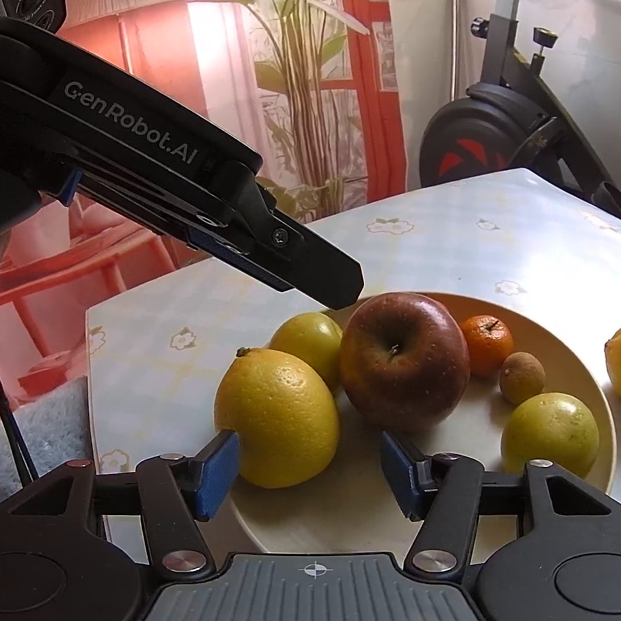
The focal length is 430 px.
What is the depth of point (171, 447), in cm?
23.7
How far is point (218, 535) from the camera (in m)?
0.189
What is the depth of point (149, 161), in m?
0.074
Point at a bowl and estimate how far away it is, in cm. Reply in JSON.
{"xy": [347, 510], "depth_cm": 18.9}
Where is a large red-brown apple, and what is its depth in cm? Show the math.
Pixel: (404, 354)
Edges: (339, 362), (468, 362)
Size in pixels = 468 − 339 = 129 px
True size ≈ 5.9 cm
Distance = focal length × true size / size in pixels = 430 × 5.9 / 129 = 19.7 cm
